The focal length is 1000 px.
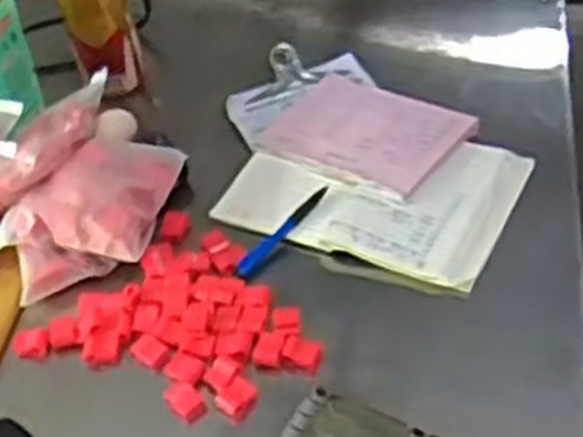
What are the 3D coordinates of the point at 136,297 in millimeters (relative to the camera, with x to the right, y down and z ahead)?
(-128, 65, 819)

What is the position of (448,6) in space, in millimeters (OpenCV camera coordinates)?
(188, -254, 1203)

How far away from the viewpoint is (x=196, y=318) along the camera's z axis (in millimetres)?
805

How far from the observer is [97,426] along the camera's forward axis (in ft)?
2.49

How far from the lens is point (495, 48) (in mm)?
1223

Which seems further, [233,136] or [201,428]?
[233,136]

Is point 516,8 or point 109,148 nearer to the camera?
point 109,148

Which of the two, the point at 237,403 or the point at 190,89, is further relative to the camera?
the point at 190,89

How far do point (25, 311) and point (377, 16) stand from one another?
0.58m

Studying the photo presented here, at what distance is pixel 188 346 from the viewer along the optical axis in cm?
78.8

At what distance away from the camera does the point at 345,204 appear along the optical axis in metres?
0.89

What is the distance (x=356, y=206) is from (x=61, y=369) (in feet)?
0.95

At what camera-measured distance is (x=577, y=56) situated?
1.24m

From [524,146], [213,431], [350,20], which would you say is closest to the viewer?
[213,431]

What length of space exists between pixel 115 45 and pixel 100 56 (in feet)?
0.07

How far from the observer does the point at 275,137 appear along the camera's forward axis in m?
0.97

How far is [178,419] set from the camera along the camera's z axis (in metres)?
0.75

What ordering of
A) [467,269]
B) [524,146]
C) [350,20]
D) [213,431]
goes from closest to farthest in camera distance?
[213,431] < [467,269] < [524,146] < [350,20]

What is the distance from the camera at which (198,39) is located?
1.19m

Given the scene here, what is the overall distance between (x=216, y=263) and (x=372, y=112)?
0.774 ft

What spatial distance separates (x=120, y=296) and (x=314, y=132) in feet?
0.86

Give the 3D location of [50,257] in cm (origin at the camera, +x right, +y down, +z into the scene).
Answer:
(-20.7, 3.3, 85.6)

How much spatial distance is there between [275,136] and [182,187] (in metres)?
0.10
